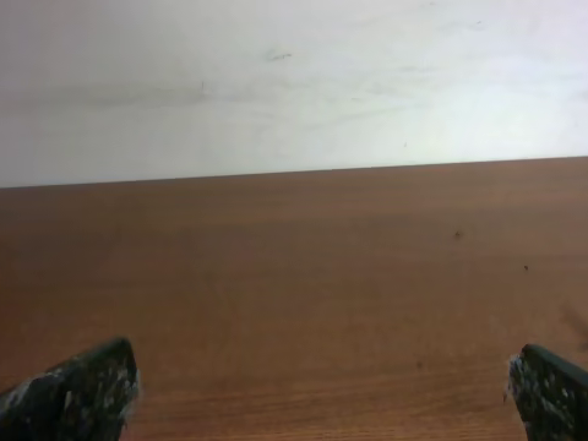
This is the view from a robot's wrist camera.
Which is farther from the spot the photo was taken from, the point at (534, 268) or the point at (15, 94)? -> point at (15, 94)
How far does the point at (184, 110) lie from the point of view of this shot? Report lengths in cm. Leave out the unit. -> 58.7
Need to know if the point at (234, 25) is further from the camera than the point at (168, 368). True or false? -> True
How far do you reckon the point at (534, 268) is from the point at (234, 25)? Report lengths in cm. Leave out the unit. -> 46.5
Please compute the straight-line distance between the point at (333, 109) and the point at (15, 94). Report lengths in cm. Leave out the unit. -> 44.5
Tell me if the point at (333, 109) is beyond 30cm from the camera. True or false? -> True
